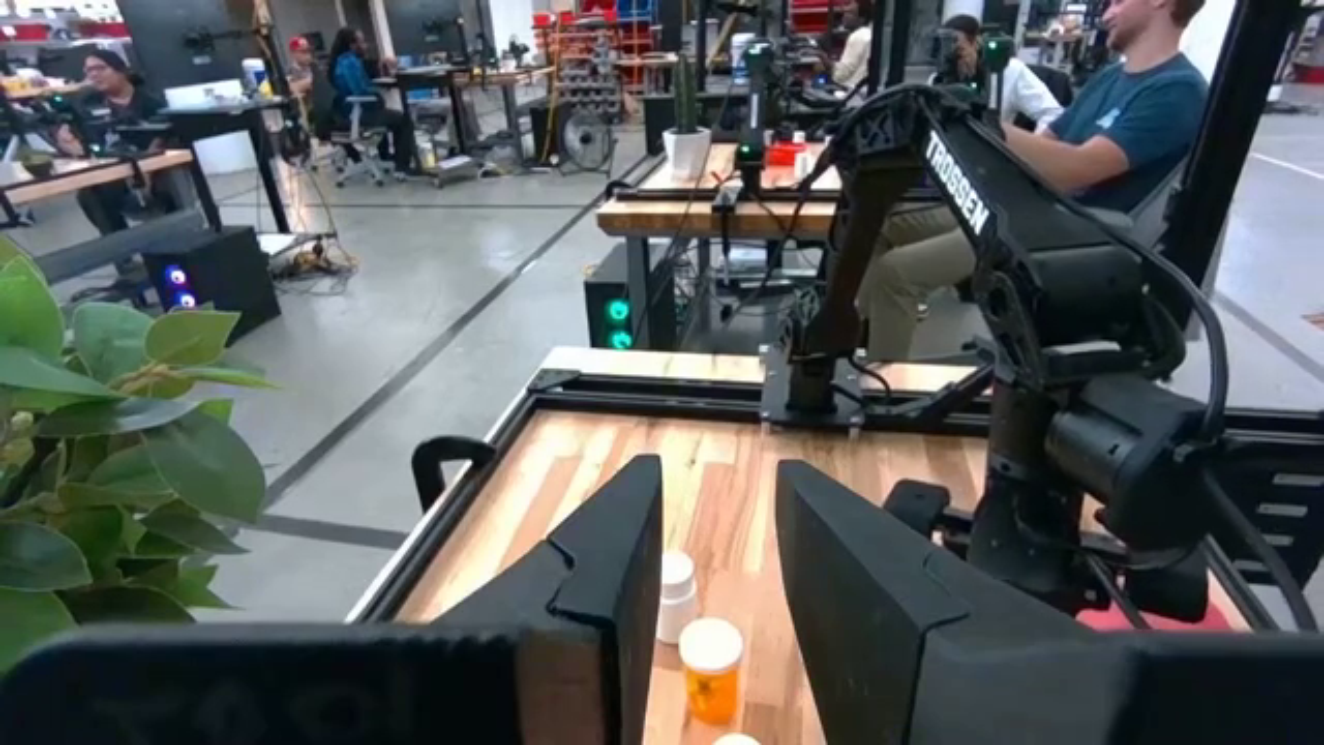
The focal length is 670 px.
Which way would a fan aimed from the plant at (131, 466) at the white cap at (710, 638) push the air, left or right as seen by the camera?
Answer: right
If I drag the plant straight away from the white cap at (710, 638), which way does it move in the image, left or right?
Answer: left
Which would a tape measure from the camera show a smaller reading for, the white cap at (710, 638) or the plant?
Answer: the plant
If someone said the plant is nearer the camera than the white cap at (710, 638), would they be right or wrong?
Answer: right
